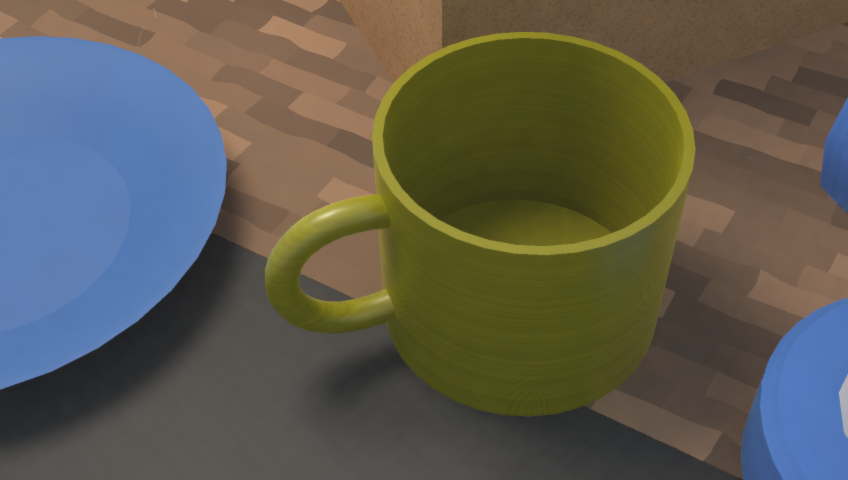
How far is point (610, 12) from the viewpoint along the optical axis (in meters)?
0.400

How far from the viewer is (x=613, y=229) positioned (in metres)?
0.382

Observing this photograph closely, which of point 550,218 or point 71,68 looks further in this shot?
point 71,68

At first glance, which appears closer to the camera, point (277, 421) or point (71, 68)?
point (277, 421)

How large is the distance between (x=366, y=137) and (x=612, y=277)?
153mm

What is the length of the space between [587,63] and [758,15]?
0.130 metres

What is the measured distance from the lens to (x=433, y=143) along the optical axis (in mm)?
360

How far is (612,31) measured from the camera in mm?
408

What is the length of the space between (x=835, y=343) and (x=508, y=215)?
0.398ft

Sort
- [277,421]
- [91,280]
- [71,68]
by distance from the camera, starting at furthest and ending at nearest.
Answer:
1. [71,68]
2. [91,280]
3. [277,421]

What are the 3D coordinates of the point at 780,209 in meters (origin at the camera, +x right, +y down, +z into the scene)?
(0.127, -0.011, 0.396)

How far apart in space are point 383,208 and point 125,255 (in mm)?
115

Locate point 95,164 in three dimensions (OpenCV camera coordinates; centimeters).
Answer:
(-12.1, -2.8, 41.0)

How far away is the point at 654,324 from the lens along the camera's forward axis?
349mm

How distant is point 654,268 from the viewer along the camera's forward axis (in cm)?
31.1

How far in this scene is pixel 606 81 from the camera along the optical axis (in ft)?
1.124

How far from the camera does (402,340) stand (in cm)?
34.7

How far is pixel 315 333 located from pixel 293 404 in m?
0.028

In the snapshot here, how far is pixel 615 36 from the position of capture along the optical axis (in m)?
0.410

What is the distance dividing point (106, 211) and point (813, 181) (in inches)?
10.04

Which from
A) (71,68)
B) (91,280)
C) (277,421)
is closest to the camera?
(277,421)

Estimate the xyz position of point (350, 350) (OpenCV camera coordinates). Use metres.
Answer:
(-0.024, 0.036, 0.358)
